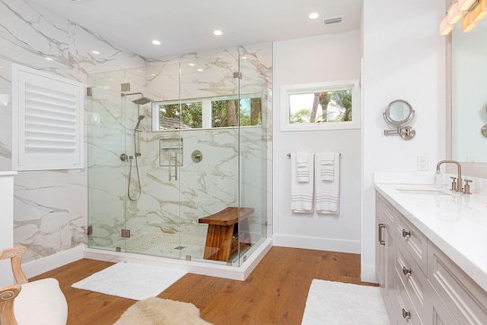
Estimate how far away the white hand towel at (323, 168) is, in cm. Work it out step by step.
Endpoints: (325, 152), (325, 181)
Physical size ~ 34.9 cm
Size in the image = 181 - 152 = 29 px
Focal length ~ 260 px
Distance from the camera = focal length * physical size / size in the image = 260 * 34.9 / 29 = 312.9 cm
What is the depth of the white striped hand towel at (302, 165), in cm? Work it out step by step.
Endpoints: (302, 152), (302, 183)
Physical size ~ 38.7 cm
Size in the image = 183 - 152 = 31 px
Distance from the camera = focal length * physical size / size in the image = 260 * 38.7 / 31 = 324.6 cm
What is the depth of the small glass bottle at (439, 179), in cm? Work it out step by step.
Endpoints: (439, 171), (438, 187)
Physical size ~ 12.8 cm
Size in the image = sqrt((439 - 438)**2 + (187 - 171)**2) = 16 px
Distance from the camera = focal length * physical size / size in the image = 260 * 12.8 / 16 = 208.0 cm
